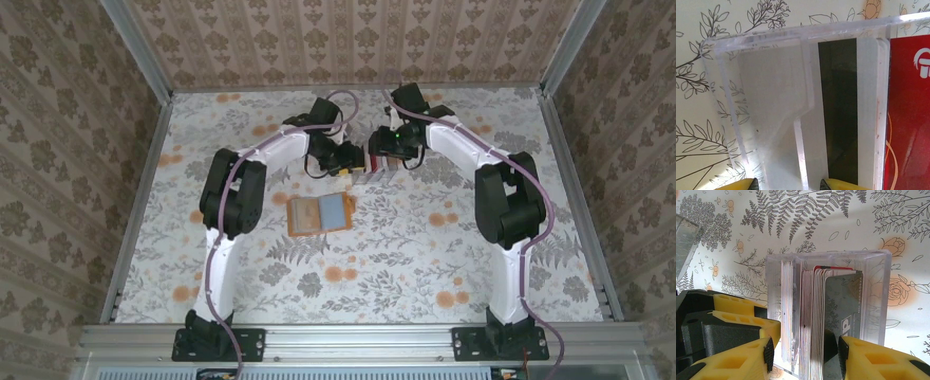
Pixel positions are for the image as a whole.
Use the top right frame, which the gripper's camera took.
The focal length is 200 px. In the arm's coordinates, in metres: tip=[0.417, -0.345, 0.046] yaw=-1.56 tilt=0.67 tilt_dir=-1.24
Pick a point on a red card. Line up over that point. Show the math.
Red card: at (916, 120)
Where the gripper would land: (774, 174)
Error right in the picture ≈ 0.036 m
Error up in the picture ≈ 0.035 m
Picture right, in the arm's axes = (cos(yaw), sin(yaw)) = (cos(-1.56), sin(-1.56)) = (0.011, -1.000)
Picture up, in the arm's axes = (-sin(yaw), cos(yaw)) = (1.000, 0.011)
Move = error right × picture right + error up × picture up = 0.036 × (0.011, -1.000) + 0.035 × (1.000, 0.011) = (0.035, -0.036) m
Target = tip + move = (0.417, -0.345) + (0.035, -0.036) = (0.452, -0.381) m
Distance to move = √(0.035² + (-0.036)²) = 0.050 m
Already lined up (within 0.02 m)? 0.050 ≥ 0.02, so no
